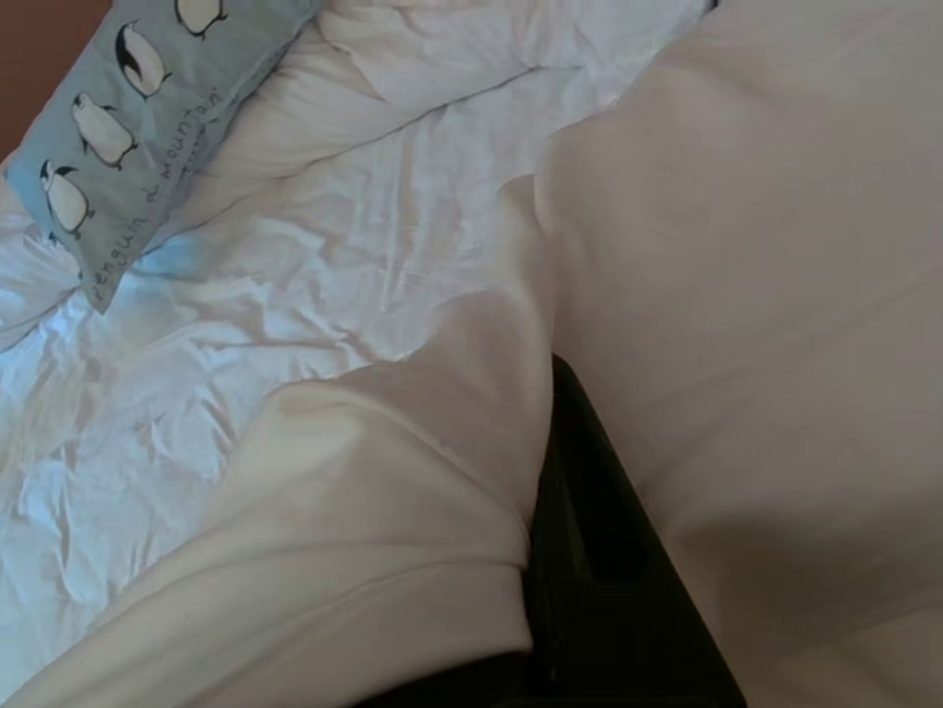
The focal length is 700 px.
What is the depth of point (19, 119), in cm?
234.5
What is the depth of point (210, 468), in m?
0.849
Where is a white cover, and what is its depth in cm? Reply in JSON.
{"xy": [85, 408], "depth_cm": 108.1}
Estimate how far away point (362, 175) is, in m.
1.021
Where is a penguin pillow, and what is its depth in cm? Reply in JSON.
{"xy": [177, 58], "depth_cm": 97.9}
